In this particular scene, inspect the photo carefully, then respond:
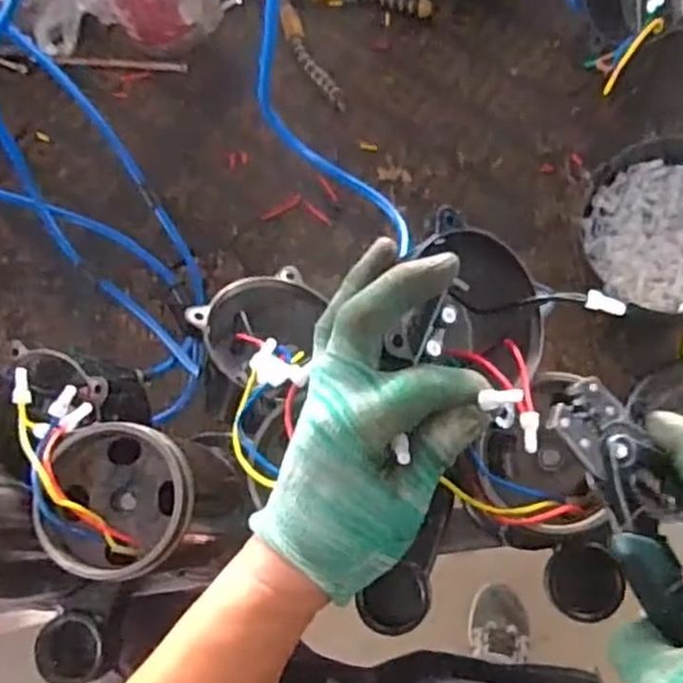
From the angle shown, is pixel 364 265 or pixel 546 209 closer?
pixel 364 265

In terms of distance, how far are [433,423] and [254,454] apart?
12.1 centimetres

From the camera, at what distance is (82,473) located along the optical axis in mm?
437

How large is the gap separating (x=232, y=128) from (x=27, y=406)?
33.3cm

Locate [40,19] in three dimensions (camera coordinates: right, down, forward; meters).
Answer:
(-0.261, -0.280, 0.685)

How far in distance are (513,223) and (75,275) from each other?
37.6cm

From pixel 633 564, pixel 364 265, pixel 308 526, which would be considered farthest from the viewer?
pixel 364 265

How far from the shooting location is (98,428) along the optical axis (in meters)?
0.439

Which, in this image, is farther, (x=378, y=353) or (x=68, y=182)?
(x=68, y=182)

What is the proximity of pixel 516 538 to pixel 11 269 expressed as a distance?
502mm

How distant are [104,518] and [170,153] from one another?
0.357 meters

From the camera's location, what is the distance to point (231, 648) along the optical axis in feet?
1.042

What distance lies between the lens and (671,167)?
56.8 cm

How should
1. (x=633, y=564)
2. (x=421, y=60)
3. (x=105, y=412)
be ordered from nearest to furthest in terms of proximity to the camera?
(x=633, y=564) < (x=105, y=412) < (x=421, y=60)

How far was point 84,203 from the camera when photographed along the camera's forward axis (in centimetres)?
66.5

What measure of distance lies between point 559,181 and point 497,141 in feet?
0.220

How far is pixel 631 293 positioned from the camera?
21.29 inches

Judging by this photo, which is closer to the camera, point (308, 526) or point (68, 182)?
point (308, 526)

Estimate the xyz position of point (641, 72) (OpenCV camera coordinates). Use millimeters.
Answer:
(258, -229, 609)

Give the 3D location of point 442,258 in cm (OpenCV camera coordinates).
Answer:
(4.8, -3.8, 33.5)

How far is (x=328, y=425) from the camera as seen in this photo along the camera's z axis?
32.0 cm

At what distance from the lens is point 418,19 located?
66.4 centimetres

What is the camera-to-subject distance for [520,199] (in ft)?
1.984
